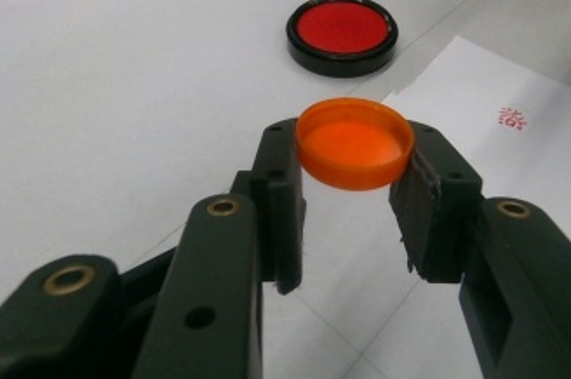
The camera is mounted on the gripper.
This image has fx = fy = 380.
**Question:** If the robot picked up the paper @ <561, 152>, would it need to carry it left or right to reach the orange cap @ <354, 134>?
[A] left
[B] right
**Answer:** A

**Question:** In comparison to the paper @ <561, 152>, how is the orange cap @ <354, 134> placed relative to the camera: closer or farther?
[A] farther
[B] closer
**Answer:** B

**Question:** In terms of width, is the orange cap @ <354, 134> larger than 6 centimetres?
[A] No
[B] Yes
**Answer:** A

